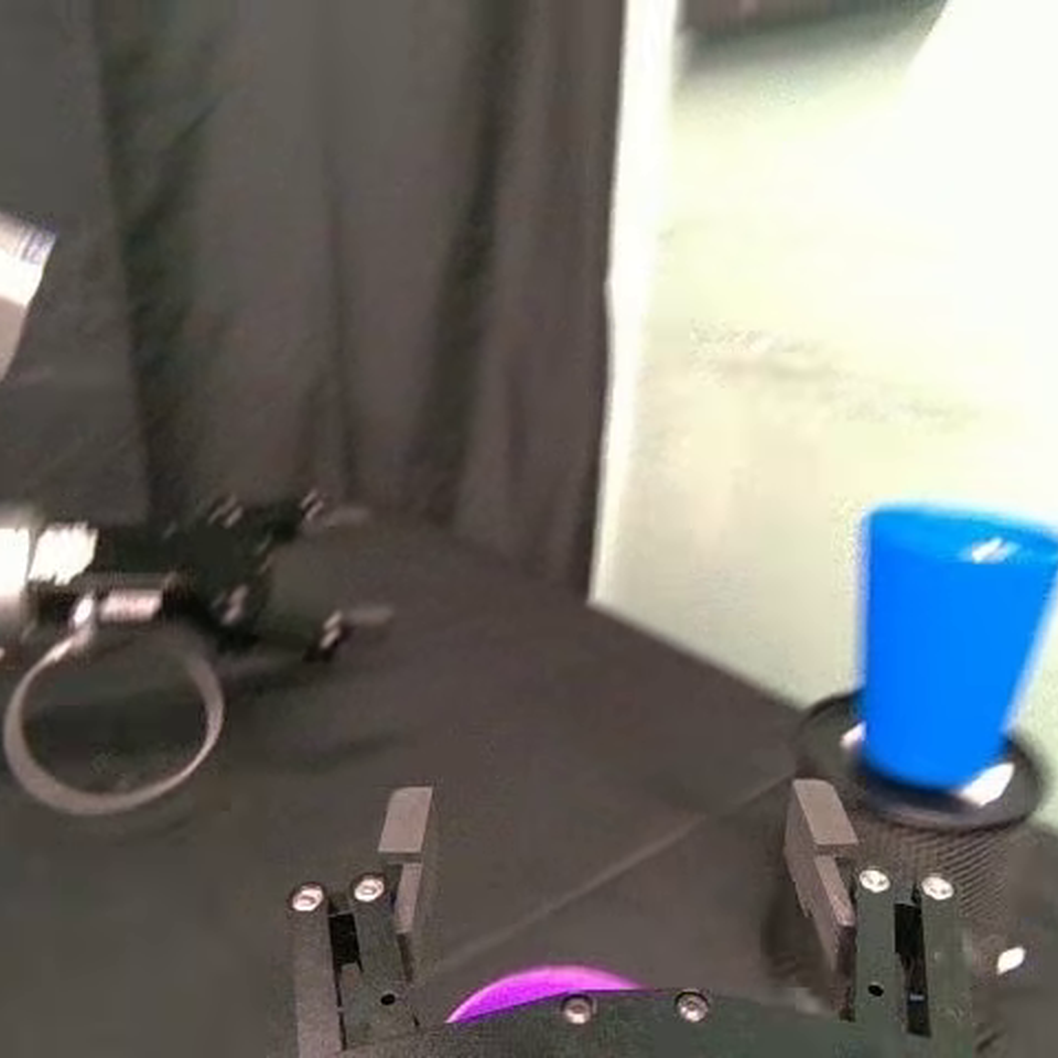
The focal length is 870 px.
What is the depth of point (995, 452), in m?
0.709
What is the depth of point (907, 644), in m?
0.268
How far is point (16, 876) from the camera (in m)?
0.363
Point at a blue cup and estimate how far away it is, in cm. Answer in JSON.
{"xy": [962, 583], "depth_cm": 24.8}
